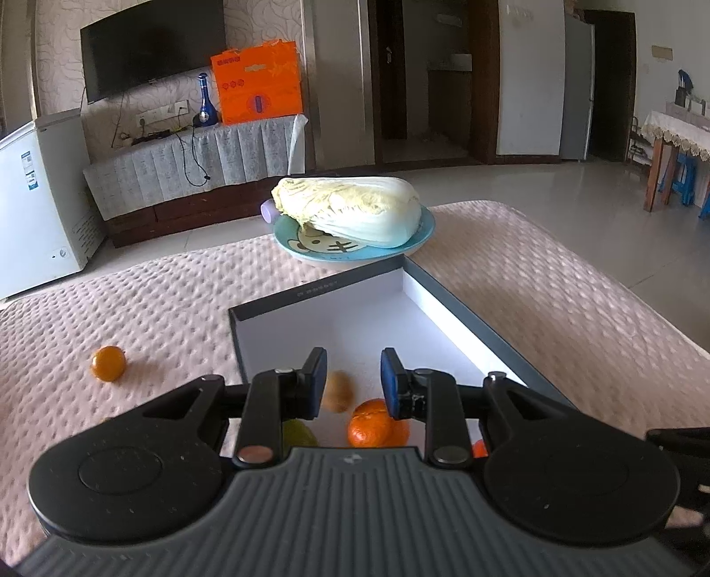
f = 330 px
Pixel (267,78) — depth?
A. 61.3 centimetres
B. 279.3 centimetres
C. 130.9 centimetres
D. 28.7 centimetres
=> C. 130.9 centimetres
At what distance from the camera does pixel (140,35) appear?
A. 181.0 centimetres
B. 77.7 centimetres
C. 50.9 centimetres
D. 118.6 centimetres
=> D. 118.6 centimetres
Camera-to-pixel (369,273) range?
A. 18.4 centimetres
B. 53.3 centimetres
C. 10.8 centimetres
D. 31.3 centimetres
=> D. 31.3 centimetres
